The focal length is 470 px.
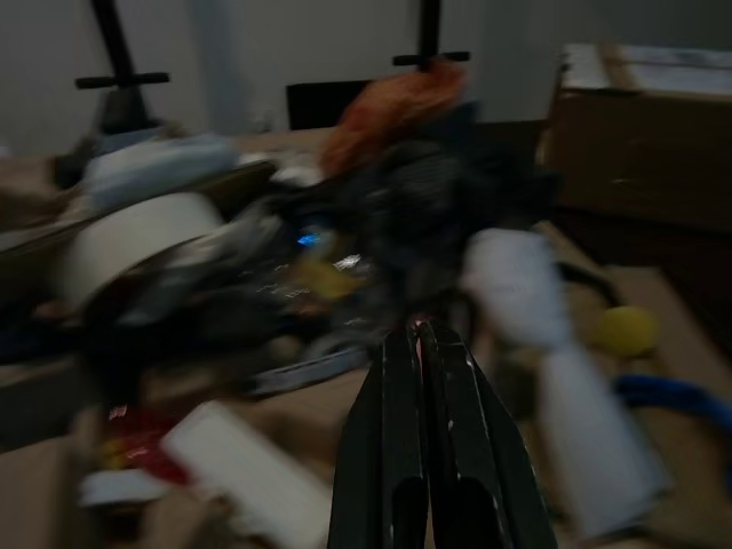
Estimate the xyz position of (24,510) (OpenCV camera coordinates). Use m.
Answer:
(-0.115, 0.079, 0.154)

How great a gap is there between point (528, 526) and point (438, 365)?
0.098 feet

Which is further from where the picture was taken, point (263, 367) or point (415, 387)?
point (263, 367)

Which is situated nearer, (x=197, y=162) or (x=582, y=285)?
(x=197, y=162)

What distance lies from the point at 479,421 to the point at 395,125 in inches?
10.47

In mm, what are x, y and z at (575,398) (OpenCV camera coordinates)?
(97, 59, 219)

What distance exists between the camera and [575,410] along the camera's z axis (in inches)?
8.60

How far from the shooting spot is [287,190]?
28.5 centimetres

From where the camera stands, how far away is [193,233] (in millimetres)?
202

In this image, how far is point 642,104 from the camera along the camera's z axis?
0.401 meters

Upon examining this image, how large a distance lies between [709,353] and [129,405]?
32.1 centimetres

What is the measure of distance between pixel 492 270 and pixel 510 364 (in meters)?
0.049

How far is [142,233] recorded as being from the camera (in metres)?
0.199

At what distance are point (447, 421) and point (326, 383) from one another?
0.158 m

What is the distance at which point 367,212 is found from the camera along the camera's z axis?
0.946ft

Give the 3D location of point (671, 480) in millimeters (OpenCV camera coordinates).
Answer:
(137, 94, 211)

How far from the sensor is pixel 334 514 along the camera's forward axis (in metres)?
0.063

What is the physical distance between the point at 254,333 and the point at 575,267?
0.830ft

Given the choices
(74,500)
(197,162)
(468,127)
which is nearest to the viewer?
(74,500)

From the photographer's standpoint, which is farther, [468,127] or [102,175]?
[468,127]

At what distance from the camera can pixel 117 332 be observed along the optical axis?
21.9 cm

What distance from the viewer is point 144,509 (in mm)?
170

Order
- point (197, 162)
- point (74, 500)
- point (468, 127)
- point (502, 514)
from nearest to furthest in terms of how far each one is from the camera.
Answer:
point (502, 514) < point (74, 500) < point (197, 162) < point (468, 127)
